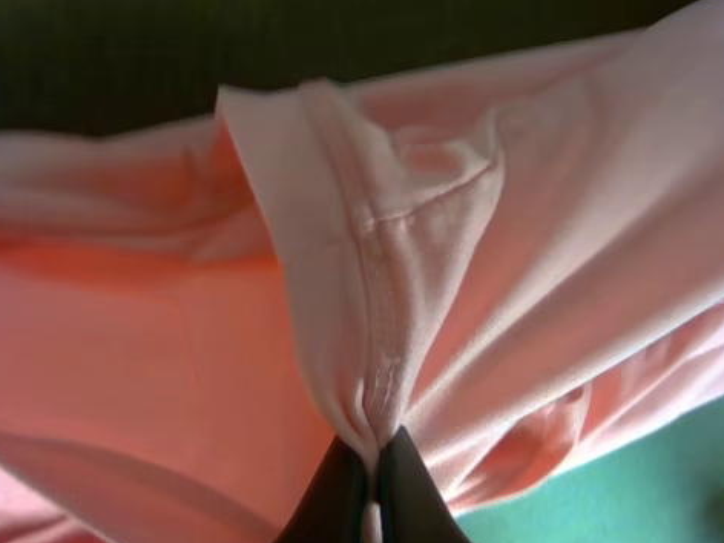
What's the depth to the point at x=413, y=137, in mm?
159 mm
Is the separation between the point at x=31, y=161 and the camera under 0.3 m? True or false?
true
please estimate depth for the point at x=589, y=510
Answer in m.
0.286 m
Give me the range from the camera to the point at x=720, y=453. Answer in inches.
12.3 in
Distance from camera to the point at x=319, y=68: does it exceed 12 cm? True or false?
true
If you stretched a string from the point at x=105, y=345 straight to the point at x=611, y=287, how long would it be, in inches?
7.1 in
